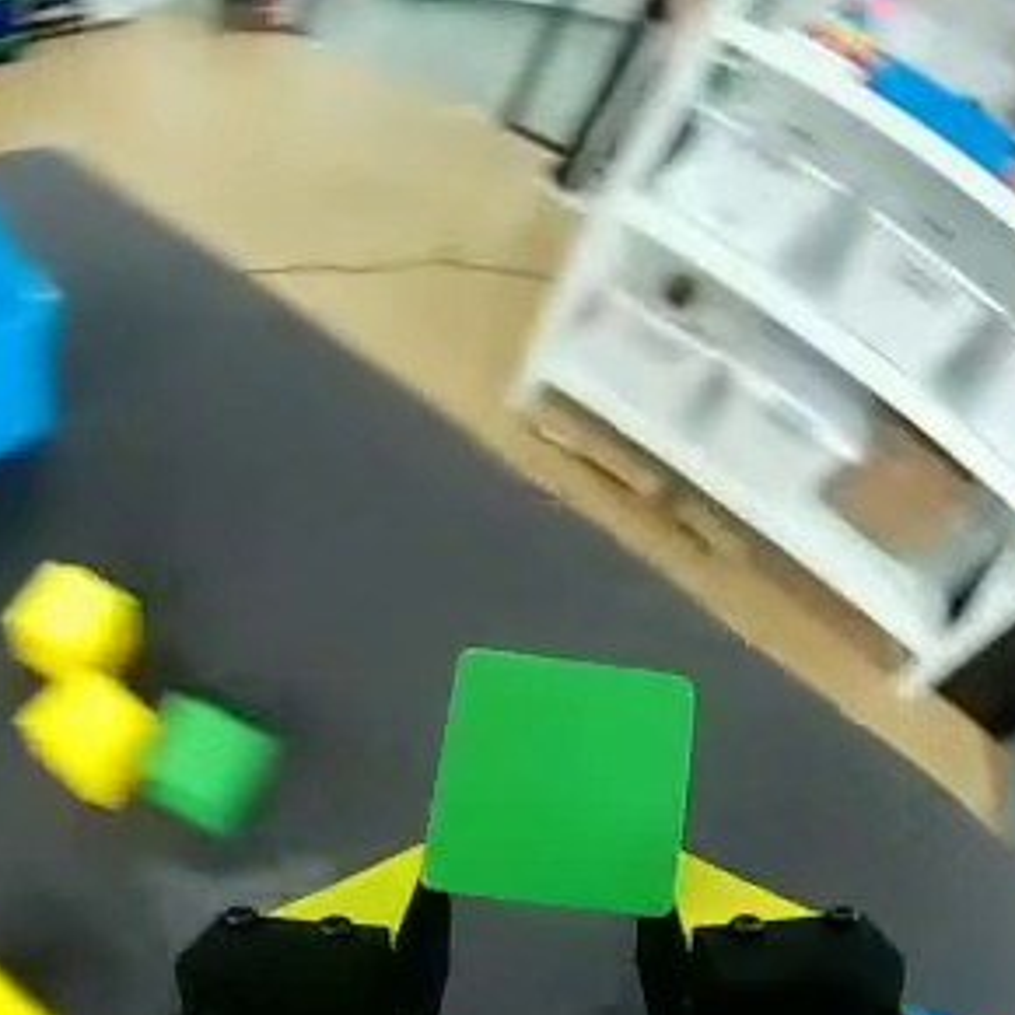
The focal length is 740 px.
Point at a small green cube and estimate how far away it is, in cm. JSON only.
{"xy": [565, 785], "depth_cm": 8.4}
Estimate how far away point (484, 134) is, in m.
2.629
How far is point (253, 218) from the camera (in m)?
1.677
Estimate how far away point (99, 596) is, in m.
0.223
